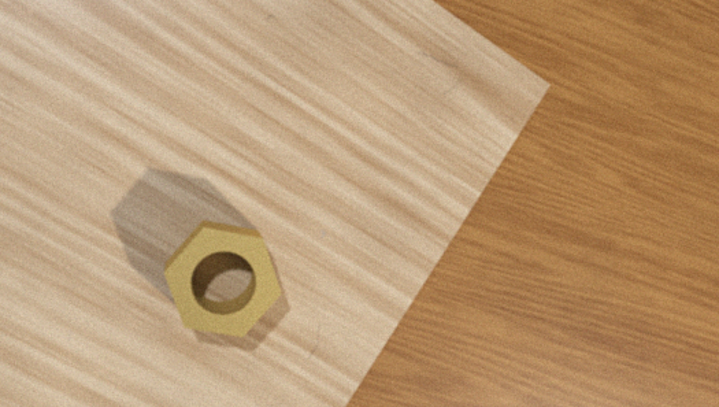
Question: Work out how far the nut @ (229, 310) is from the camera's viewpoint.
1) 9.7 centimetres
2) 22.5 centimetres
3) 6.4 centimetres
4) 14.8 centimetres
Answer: 2

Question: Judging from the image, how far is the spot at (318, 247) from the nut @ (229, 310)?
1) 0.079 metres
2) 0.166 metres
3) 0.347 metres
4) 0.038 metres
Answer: 4

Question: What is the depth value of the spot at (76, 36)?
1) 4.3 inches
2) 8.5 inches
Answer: 2

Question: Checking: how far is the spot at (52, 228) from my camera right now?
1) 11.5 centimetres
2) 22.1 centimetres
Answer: 2

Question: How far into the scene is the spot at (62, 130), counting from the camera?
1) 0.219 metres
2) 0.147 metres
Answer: 1

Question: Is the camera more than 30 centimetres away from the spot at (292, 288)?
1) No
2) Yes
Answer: 1

